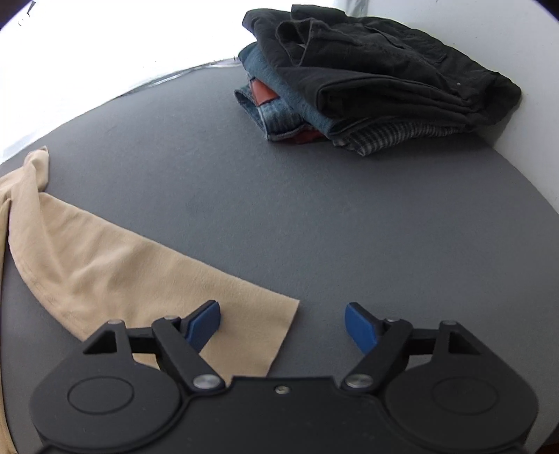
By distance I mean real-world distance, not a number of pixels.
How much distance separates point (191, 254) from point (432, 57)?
0.431 meters

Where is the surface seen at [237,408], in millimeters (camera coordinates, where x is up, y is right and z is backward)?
(-35, -10, -47)

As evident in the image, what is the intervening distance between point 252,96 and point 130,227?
21.6 cm

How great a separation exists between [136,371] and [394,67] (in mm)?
316

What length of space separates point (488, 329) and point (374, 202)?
14.6 cm

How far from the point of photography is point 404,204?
0.218 meters

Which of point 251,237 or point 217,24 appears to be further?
point 217,24

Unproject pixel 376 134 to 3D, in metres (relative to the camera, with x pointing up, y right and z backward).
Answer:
(0.114, 0.096, -0.245)

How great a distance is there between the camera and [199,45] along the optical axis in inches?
15.67

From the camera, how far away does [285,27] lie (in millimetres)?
229

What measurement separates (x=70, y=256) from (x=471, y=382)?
0.894 ft

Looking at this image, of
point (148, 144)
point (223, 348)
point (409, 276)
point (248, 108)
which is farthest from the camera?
point (248, 108)

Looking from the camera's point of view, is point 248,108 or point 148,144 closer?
point 148,144

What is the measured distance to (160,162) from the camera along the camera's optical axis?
257 millimetres

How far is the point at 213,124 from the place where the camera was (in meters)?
0.303

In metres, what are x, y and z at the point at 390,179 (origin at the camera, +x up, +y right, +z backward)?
(0.063, 0.104, -0.238)

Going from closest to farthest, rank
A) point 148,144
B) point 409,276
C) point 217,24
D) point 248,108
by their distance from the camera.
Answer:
point 409,276 → point 148,144 → point 248,108 → point 217,24

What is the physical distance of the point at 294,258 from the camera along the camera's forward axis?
186 millimetres

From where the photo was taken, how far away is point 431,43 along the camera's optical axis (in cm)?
28.1

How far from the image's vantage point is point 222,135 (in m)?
0.284

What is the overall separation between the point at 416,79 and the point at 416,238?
0.187 metres

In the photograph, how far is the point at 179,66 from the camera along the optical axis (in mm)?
422

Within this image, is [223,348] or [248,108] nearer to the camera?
[223,348]
